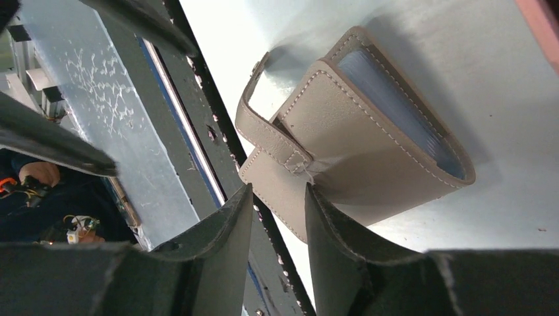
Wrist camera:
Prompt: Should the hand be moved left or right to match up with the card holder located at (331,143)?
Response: Right

